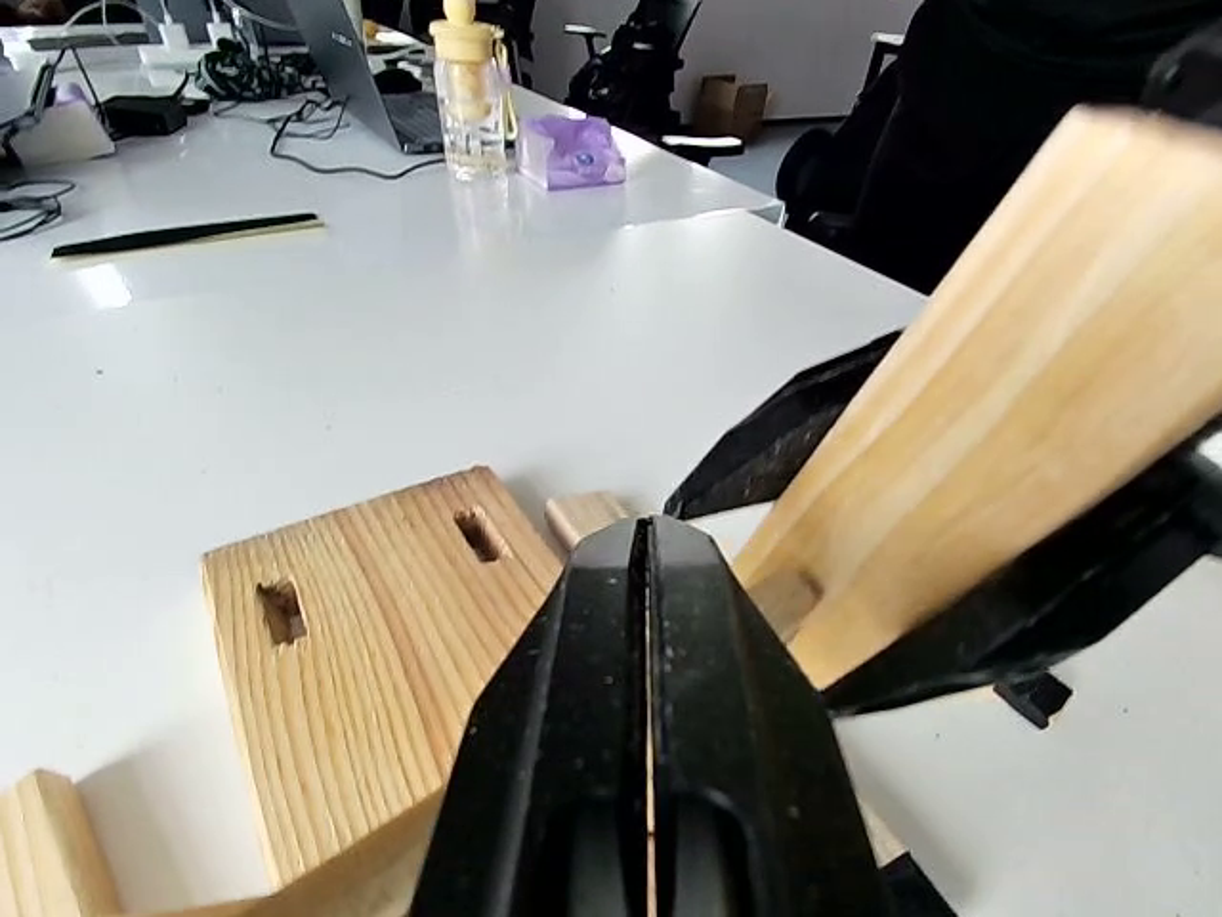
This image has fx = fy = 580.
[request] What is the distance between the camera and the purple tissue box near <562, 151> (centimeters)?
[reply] 71.7 cm
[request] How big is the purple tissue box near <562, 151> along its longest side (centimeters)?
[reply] 12.9 cm
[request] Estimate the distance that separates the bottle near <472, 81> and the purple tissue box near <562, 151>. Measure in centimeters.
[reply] 12.1 cm
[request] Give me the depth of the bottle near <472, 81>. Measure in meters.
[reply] 0.673 m
